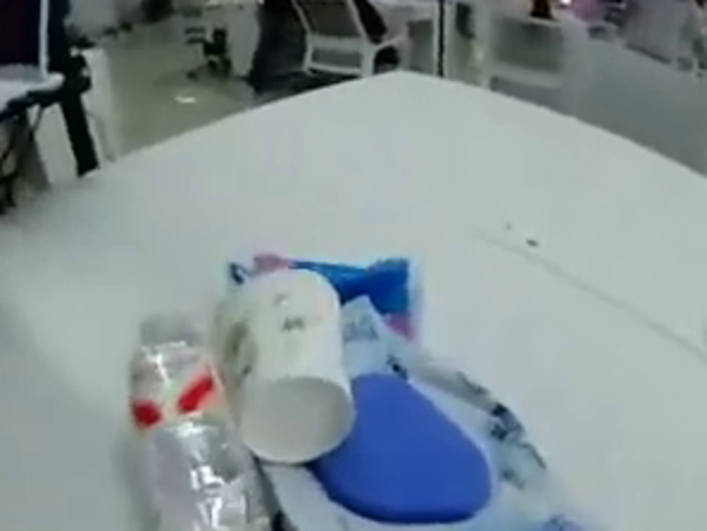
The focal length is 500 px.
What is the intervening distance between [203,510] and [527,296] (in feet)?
1.031

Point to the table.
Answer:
(689,213)

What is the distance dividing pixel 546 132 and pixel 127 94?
162.72 inches

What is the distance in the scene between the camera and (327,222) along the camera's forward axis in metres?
0.482

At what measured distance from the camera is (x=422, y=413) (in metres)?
0.255

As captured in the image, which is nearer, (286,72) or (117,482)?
(117,482)

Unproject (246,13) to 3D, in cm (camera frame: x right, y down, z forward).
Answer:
(-77.7, -221.9, 387.3)

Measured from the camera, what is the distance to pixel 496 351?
344 mm

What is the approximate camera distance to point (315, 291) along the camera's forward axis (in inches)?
10.03

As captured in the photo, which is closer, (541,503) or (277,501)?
(541,503)

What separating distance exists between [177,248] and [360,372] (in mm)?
232

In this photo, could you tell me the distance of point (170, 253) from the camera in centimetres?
42.9

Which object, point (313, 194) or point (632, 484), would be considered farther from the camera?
point (313, 194)

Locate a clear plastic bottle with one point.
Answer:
(194, 472)

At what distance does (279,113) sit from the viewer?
794 millimetres

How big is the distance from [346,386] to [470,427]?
0.262 ft

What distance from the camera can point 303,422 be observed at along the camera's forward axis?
21.4cm

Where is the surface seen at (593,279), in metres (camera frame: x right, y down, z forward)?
(0.229, 0.003, 0.435)

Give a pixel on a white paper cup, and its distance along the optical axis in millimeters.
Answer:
[284,363], 208 millimeters

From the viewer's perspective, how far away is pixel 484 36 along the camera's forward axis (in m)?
2.281
